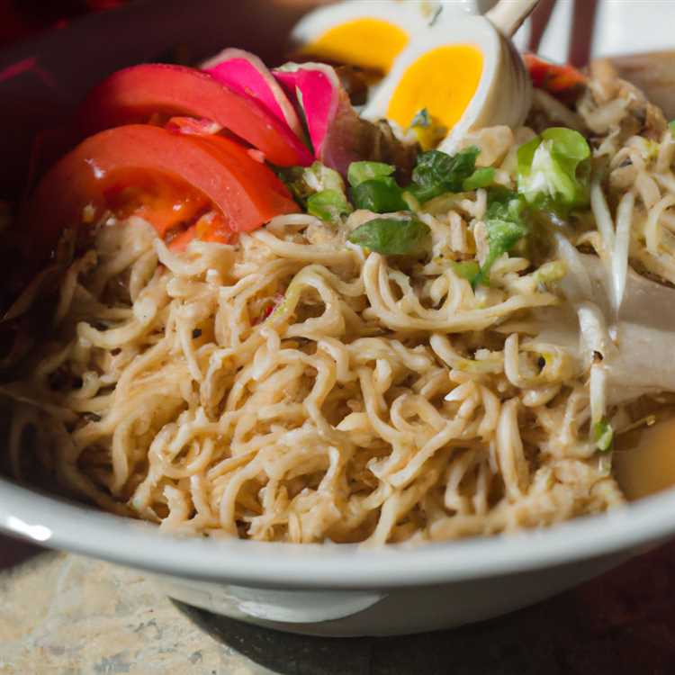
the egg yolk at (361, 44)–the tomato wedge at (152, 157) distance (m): 0.10
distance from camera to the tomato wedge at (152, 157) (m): 0.32
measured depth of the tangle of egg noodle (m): 0.30
